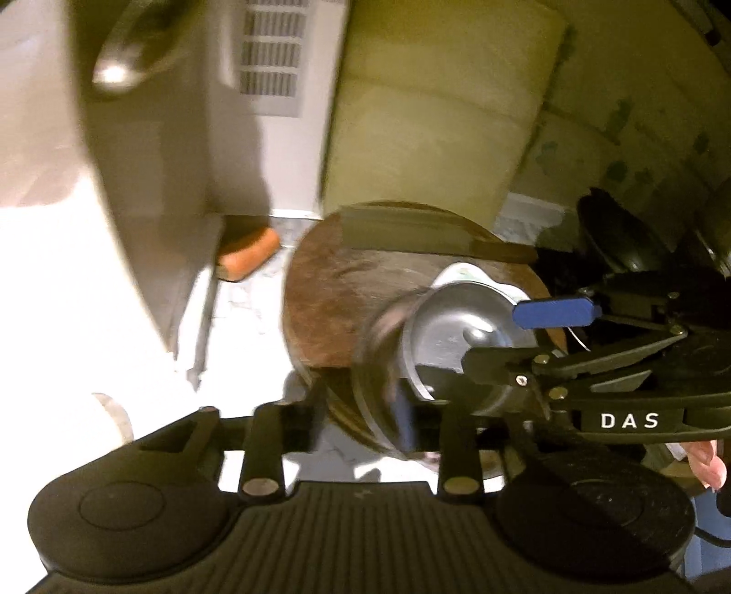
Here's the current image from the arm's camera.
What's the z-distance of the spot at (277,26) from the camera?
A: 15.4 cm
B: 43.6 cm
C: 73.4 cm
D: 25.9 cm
D
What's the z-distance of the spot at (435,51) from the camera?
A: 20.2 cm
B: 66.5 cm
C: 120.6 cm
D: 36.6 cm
D
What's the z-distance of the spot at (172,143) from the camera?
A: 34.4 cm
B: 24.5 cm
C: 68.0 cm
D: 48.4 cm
B
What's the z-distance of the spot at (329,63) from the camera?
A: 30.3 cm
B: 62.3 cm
A
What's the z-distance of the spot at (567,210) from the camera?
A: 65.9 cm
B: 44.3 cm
A
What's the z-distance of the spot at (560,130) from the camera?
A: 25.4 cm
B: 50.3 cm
B
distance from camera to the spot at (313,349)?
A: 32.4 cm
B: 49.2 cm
A
